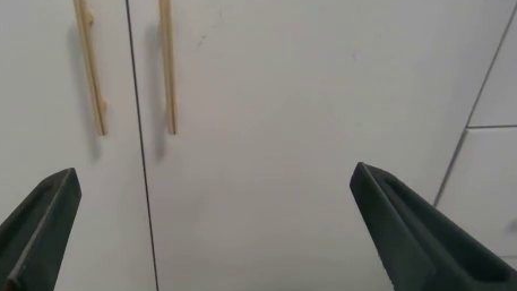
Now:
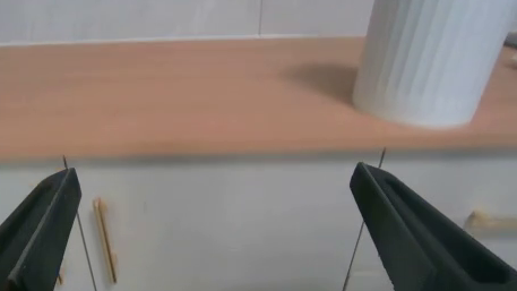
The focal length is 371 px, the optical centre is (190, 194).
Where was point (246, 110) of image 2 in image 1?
out of view
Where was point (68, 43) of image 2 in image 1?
out of view
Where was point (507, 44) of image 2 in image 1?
out of view
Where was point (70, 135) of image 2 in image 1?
out of view
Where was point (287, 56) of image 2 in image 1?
out of view
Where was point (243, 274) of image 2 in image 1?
[333, 136]
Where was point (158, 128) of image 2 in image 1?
out of view
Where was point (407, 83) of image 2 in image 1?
out of view
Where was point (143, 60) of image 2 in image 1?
out of view
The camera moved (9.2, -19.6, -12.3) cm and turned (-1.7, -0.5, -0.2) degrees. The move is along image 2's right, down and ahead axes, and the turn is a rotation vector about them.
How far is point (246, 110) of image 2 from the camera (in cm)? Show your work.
Match in image 1: out of view, so can't triangulate
Estimated depth ≈ 46.3 cm
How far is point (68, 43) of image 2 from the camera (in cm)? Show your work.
Match in image 1: out of view, so can't triangulate
Estimated depth ≈ 85.7 cm
